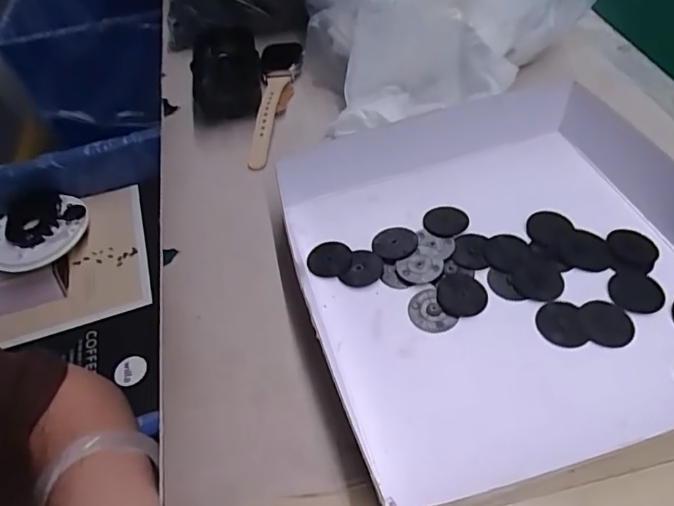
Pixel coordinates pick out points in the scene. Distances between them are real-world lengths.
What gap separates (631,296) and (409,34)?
22.2cm

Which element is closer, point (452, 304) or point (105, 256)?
point (452, 304)

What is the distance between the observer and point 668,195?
0.294m

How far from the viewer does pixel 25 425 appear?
1.041 ft

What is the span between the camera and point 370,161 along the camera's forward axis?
1.133 ft

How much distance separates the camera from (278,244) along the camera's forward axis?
1.016 feet

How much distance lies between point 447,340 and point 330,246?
0.090 meters

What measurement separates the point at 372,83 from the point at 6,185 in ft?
1.801

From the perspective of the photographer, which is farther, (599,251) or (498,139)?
(498,139)

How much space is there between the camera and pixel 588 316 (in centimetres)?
26.1

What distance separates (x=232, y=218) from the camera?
335mm

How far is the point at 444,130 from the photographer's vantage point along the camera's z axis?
1.100 ft

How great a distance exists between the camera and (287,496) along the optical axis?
22.6cm

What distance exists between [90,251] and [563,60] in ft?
1.894

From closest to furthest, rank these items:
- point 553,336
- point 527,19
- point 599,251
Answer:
point 553,336 → point 599,251 → point 527,19

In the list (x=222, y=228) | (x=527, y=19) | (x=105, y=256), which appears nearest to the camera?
(x=222, y=228)

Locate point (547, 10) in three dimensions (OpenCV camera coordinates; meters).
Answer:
(0.160, -0.185, 0.384)

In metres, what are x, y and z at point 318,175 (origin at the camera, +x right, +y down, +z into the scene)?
(-0.013, -0.054, 0.349)

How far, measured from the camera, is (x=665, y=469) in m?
0.216

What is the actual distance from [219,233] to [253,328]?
75 millimetres

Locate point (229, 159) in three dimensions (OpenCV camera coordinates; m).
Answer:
(-0.081, -0.070, 0.381)

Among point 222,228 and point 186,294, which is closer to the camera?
point 186,294

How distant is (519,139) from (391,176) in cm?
9.4
